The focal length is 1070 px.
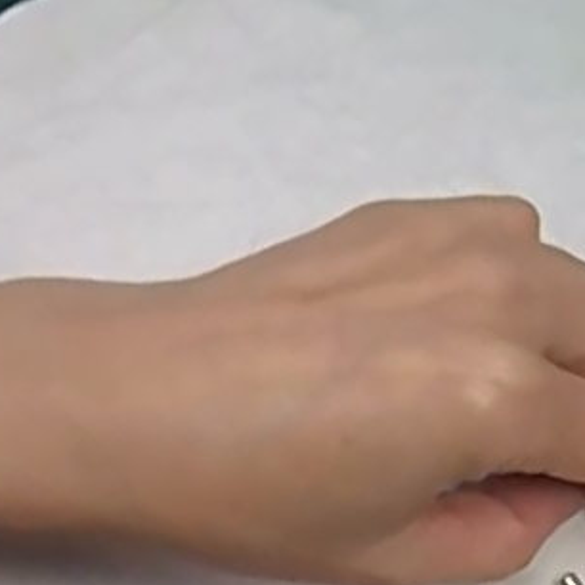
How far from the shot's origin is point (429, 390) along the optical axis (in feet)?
0.564

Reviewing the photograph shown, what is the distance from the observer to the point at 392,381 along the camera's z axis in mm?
175

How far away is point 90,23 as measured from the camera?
0.937 ft

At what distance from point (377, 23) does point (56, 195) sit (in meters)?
0.090

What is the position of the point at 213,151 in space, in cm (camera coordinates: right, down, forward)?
(-1.9, -3.4, 27.1)

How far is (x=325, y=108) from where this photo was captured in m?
0.271

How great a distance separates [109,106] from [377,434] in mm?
135

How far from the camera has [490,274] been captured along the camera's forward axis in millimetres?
184

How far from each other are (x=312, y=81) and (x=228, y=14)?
0.028 m

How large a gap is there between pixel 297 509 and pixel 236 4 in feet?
0.490

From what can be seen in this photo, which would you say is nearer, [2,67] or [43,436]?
[43,436]

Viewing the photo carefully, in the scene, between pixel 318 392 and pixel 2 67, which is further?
pixel 2 67

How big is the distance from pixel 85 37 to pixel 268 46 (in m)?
0.046

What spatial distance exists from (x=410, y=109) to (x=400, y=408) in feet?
0.379

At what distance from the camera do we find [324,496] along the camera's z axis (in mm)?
180

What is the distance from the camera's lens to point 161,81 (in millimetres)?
278

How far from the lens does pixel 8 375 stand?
0.614ft

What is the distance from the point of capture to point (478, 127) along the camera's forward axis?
266mm

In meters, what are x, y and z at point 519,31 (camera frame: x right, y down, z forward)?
(0.057, -0.066, 0.275)

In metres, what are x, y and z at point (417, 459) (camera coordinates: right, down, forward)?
(0.021, 0.028, 0.176)

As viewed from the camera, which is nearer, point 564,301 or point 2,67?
point 564,301
